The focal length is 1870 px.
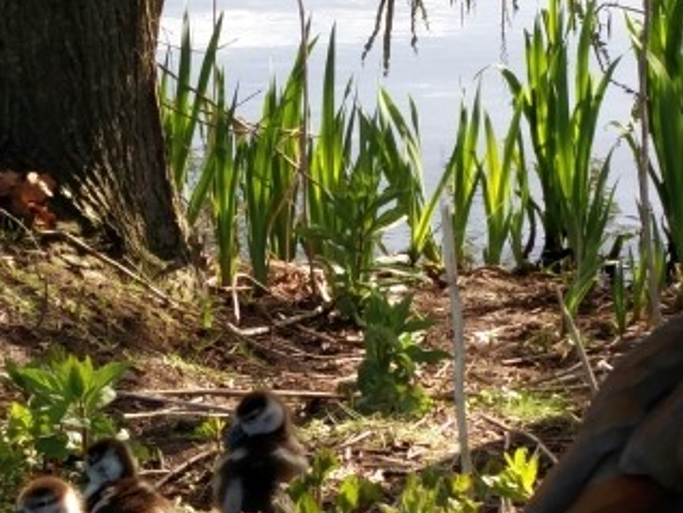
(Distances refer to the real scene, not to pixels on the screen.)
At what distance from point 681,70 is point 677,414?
10.2 ft

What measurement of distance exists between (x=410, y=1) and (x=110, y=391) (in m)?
5.94

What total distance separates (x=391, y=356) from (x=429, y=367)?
24.0 inches

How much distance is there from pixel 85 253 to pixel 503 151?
2.01 meters

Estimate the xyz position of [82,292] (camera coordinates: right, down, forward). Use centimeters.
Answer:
(-89, 12, 647)

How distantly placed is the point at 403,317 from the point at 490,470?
871mm

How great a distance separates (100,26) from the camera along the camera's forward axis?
6637 millimetres

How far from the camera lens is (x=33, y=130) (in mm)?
6671

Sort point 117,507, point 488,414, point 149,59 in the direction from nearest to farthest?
point 117,507, point 488,414, point 149,59

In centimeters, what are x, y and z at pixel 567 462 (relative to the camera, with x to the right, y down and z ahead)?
(48, 44, 397)

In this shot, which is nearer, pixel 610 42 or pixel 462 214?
pixel 462 214

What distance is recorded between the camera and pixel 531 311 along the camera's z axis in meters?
7.30

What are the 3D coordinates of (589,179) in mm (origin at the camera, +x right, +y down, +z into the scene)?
(953, -293, 7212)

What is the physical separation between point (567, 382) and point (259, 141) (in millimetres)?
1746

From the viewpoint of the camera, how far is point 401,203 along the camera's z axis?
718cm

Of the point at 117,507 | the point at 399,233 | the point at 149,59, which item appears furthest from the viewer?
the point at 399,233

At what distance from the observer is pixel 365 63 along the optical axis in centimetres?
1047

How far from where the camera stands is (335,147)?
7.40 metres

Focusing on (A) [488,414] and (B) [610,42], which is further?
(B) [610,42]

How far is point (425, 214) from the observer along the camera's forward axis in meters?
7.72

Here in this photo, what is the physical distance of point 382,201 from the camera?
6603 millimetres

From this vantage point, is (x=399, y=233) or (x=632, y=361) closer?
(x=632, y=361)

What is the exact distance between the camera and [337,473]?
5434mm
